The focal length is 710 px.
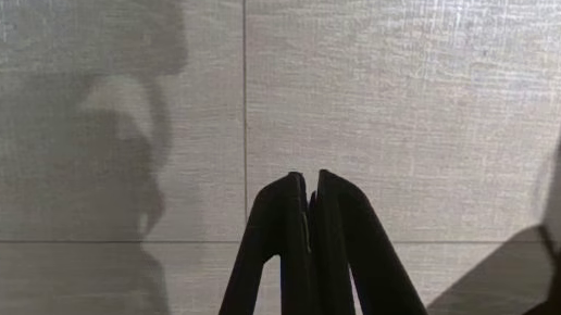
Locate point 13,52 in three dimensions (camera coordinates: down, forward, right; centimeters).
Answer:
(-6.1, 41.4, -15.6)

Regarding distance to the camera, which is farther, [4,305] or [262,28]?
[4,305]

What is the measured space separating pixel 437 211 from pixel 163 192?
173 mm

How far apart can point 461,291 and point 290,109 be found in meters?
0.169

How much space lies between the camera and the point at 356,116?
43.1 cm

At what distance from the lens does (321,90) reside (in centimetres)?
42.6

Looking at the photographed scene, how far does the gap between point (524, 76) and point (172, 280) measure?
0.823ft

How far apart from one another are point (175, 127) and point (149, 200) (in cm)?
5.1

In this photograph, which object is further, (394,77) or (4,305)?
(4,305)

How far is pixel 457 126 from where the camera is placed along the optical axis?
43.5cm

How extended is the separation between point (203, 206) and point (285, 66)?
0.332ft

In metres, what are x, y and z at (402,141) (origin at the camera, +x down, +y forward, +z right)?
(-0.009, 0.437, 0.073)

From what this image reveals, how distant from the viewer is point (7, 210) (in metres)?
0.444

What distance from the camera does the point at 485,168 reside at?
17.47 inches

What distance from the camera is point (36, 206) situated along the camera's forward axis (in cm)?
44.4

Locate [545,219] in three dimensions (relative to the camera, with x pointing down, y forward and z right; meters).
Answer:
(0.040, 0.455, 0.167)

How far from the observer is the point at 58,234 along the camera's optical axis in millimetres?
451

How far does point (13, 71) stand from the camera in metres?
0.417

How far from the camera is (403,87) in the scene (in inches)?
16.80

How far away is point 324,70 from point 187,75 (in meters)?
0.080
